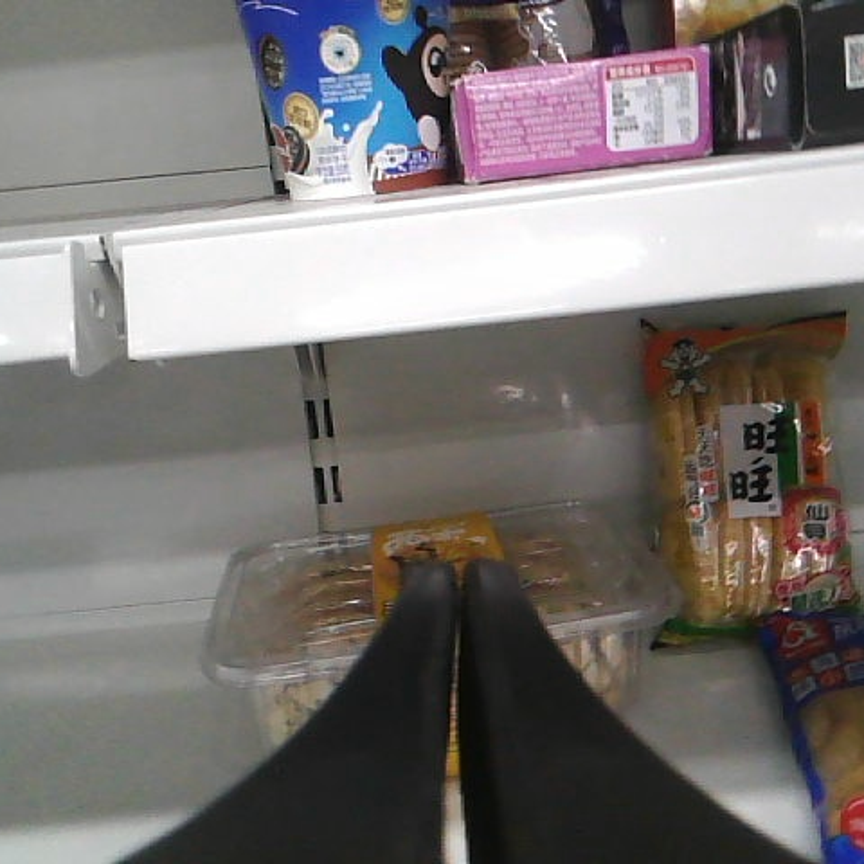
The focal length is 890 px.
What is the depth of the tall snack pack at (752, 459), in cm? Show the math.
Physical span ≈ 18.4 cm
Edges: (744, 328), (762, 616)
Span in the image = √((762 - 744)² + (616 - 328)²) = 289 px
Distance from the camera = focal length × physical span / span in the image = 890 × 18.4 / 289 = 56.7 cm
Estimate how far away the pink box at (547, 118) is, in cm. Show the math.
Physical span ≈ 8.7 cm
Edges: (457, 129), (710, 100)
Span in the image = √((710 - 457)² + (129 - 100)²) = 255 px
Distance from the camera = focal length × physical span / span in the image = 890 × 8.7 / 255 = 30.4 cm
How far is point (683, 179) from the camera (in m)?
0.22
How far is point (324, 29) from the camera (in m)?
0.32
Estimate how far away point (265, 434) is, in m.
0.63
